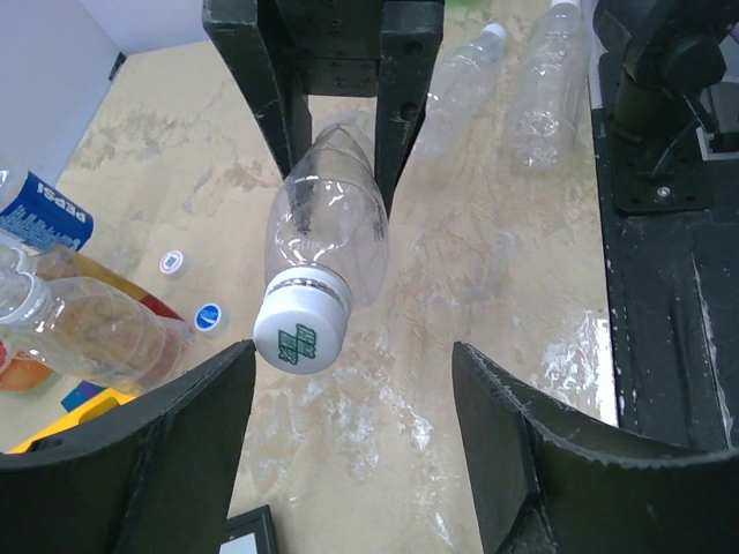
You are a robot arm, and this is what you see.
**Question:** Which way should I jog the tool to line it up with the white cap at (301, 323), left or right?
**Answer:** Looks like left.

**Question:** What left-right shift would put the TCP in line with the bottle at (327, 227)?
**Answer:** My estimate is 1.1 centimetres left.

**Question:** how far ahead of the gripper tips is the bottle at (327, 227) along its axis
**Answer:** Close to 5.3 centimetres.

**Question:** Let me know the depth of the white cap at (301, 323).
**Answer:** Looks like 14.0 centimetres.

